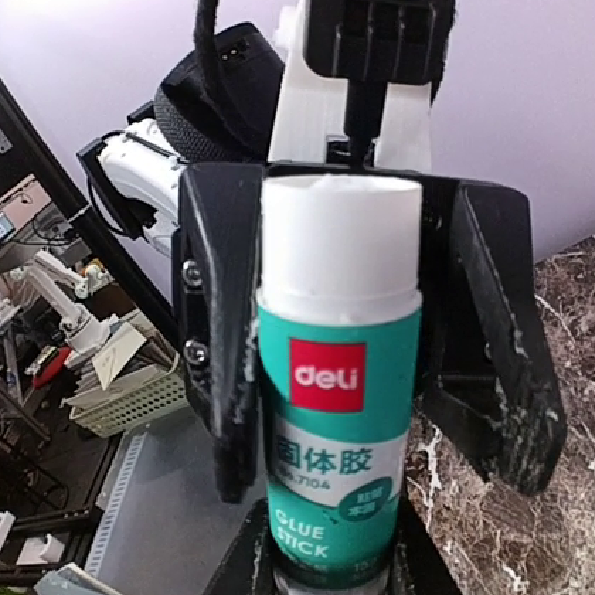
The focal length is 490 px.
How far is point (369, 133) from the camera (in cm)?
13.6
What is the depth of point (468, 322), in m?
0.124
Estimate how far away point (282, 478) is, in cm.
6.6
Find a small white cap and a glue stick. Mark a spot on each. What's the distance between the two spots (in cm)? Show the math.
Small white cap: at (340, 234), depth ~ 5.7 cm
Glue stick: at (337, 298), depth ~ 5.8 cm
Difference across the image ~ 0.8 cm
Depth difference = 5.8 - 5.7 = 0.1 cm
Total distance = sqrt(difference across the image**2 + depth difference**2) = sqrt(0.8**2 + 0.1**2) = 0.8 cm
